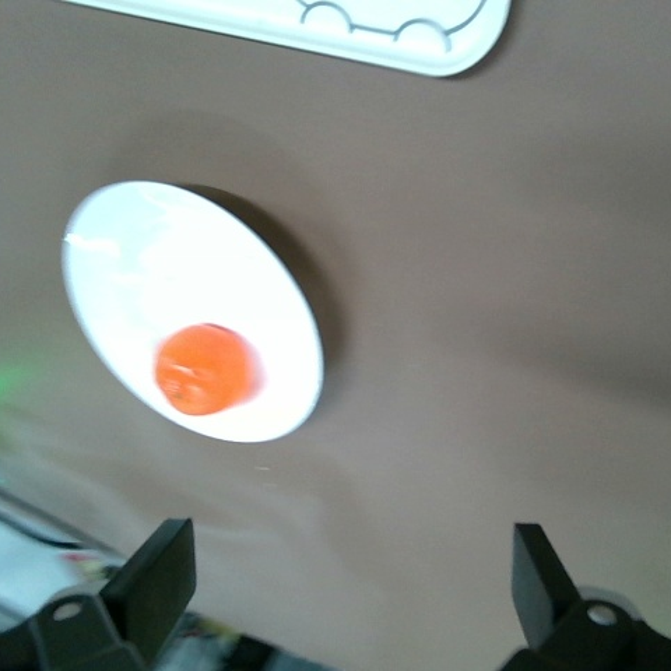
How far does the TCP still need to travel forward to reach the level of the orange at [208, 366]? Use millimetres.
Approximately 242 mm

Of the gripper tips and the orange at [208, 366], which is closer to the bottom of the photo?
The gripper tips

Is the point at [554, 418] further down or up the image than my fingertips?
Up

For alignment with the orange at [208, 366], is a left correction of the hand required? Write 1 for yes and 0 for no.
1

